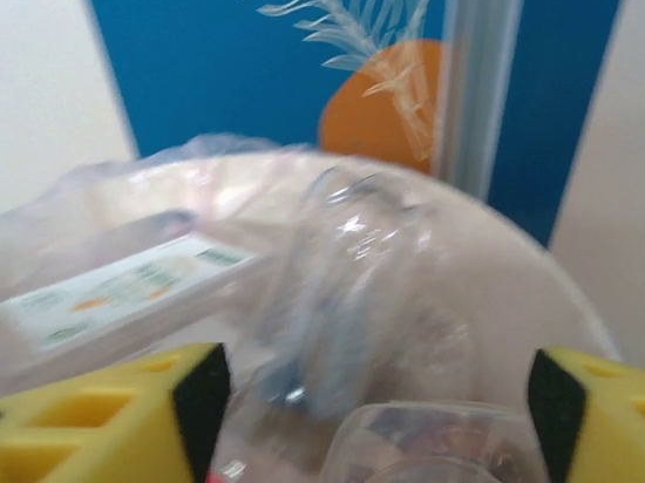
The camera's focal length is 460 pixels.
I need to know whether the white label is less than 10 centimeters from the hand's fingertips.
no
